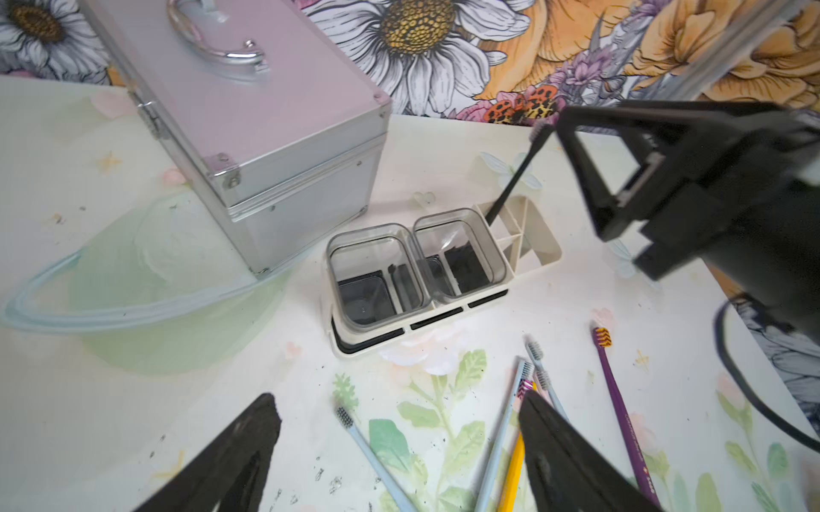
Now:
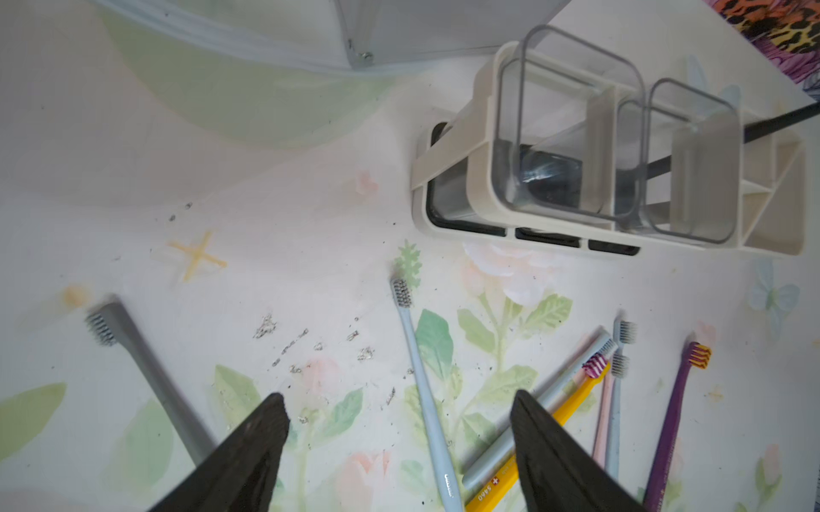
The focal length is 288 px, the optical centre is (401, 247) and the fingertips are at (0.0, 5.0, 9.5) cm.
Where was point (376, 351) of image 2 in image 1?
[343, 478]
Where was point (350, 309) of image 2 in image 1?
[310, 452]
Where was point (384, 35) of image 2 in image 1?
[269, 254]
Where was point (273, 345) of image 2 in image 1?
out of view
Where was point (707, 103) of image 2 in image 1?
[457, 213]
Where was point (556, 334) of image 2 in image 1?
[484, 381]
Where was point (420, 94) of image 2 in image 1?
[311, 271]
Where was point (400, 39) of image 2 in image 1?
[281, 252]
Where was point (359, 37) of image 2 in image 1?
[254, 264]
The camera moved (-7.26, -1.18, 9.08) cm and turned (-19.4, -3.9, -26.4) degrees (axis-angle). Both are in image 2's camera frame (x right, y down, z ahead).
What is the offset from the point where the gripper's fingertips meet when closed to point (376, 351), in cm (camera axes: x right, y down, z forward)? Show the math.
Same point in image 1: (343, 478)
Lens distortion: small, but non-square pixels can throw off triangulation
Estimated depth: about 21.3 cm
Right of the camera: about -1.9 cm
Down from the camera: about 7.2 cm
Offset = (right, down, depth) - fingertips = (-1.9, 7.2, 21.3) - (0.0, 5.0, 9.5) = (-1.9, 2.2, 11.8) cm
Would closing now pinch that exact spot? no
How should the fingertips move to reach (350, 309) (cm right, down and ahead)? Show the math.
Same point in image 1: (310, 452)
Lens distortion: small, but non-square pixels can throw off triangulation
Estimated depth: about 20.8 cm
Right of the camera: about -3.7 cm
Down from the camera: about 4.1 cm
Offset = (right, down, depth) - fingertips = (-3.7, 4.1, 20.8) - (0.0, 5.0, 9.5) = (-3.7, -0.9, 11.3) cm
Would closing now pinch that exact spot? no
